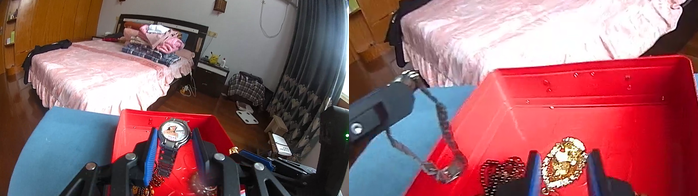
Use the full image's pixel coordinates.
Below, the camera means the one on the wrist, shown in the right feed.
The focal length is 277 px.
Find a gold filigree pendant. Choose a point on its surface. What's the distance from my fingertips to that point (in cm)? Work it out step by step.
Where the fingertips would meet: at (565, 164), depth ~ 12.9 cm
Gold filigree pendant: at (564, 164), depth ~ 12.5 cm
Forward = object depth - fingertip depth = 12.5 - 12.9 = -0.4 cm
Right of the fingertips ~ -0.1 cm
Down from the fingertips ~ -0.1 cm
Total distance = sqrt(forward**2 + right**2 + down**2) = sqrt((-0.4)**2 + (-0.1)**2 + (-0.1)**2) = 0.4 cm
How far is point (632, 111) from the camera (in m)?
0.323
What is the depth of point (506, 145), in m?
0.329
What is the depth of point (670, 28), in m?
1.044
